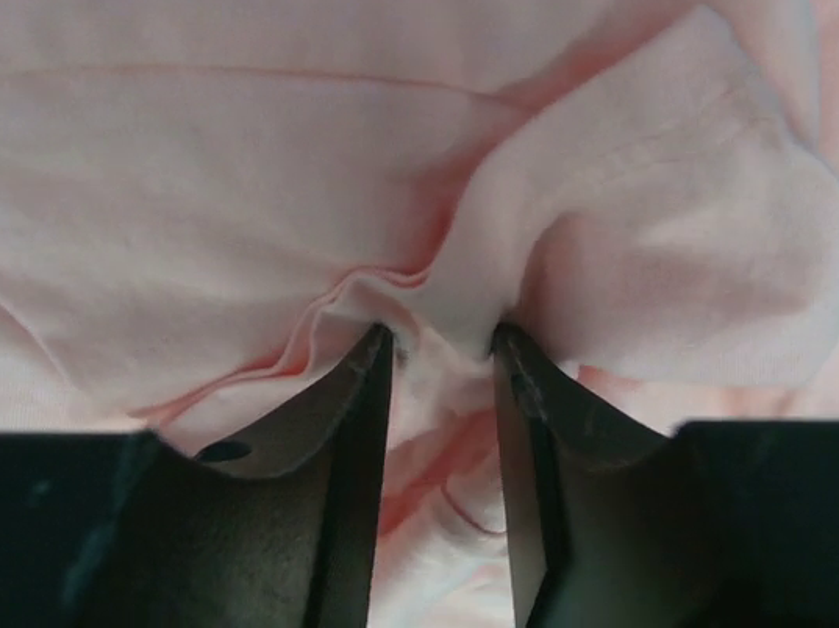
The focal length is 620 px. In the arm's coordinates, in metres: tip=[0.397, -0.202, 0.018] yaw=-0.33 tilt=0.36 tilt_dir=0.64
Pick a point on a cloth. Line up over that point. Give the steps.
Cloth: pixel (638, 119)
Where the gripper would land: (447, 331)
Error right in the image ≈ 0.038 m
Error up in the image ≈ 0.054 m
Image right, in the arm's axes = (cos(yaw), sin(yaw)) = (cos(-0.33), sin(-0.33)) = (0.946, -0.324)
Image up, in the arm's axes = (-sin(yaw), cos(yaw)) = (0.324, 0.946)
Move = error right × image right + error up × image up = 0.038 × (0.946, -0.324) + 0.054 × (0.324, 0.946) = (0.053, 0.039) m
Target = tip + move = (0.397, -0.202) + (0.053, 0.039) = (0.450, -0.163) m
Length of the move = √(0.053² + 0.039²) = 0.066 m
Lined up already (within 0.02 m)? 0.066 ≥ 0.02, so no
